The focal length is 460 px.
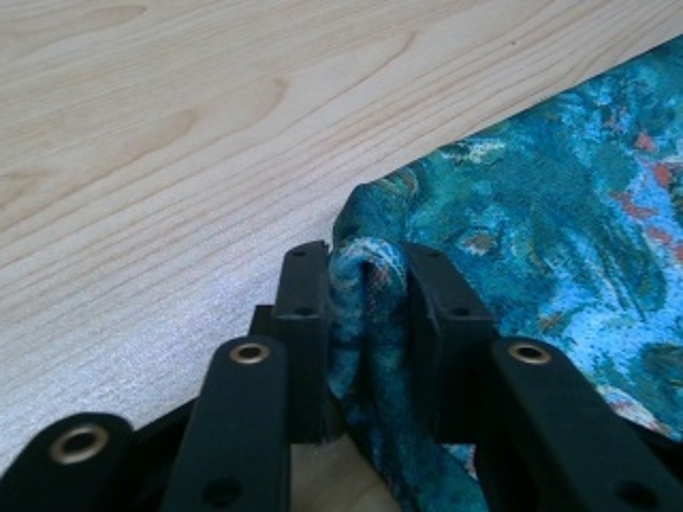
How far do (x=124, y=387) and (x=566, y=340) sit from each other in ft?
0.306

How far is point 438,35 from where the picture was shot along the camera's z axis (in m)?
0.189

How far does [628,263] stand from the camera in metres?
0.128

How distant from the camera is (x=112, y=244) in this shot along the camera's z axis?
0.112 metres

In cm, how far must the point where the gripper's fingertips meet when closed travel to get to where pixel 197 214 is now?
4.6

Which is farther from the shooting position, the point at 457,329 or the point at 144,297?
the point at 144,297

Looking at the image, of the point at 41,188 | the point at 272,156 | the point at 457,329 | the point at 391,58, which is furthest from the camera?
the point at 391,58

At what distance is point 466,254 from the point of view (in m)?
0.106

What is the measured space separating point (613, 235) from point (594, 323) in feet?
0.112

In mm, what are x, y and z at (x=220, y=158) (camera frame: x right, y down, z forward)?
(-35, -28, 133)

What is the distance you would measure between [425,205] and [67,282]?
87 mm

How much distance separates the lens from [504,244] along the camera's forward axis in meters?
0.110

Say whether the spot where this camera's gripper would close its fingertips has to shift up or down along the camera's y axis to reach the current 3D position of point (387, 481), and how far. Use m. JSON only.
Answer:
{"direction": "down", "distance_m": 0.032}

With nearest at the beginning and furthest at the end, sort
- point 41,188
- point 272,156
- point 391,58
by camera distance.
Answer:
point 41,188
point 272,156
point 391,58

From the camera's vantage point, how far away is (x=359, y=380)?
8.9cm

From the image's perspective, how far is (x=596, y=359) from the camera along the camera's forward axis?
9.8 cm

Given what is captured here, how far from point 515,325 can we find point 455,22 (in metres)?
0.150

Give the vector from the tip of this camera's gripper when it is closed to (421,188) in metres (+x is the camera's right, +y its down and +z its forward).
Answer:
(0.017, -0.025, 0.004)

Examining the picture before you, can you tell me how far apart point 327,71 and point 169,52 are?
0.178 feet

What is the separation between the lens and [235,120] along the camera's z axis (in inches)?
5.62

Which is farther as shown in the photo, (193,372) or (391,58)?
(391,58)

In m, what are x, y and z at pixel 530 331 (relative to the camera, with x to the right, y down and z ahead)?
(0.039, 0.016, 0.098)

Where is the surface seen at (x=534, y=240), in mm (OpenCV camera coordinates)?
(46, -4, 113)

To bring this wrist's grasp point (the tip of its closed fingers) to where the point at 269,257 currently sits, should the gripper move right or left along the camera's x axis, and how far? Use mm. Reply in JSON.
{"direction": "left", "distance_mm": 22}

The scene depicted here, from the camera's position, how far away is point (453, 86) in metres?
0.172

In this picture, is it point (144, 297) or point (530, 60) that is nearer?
point (144, 297)
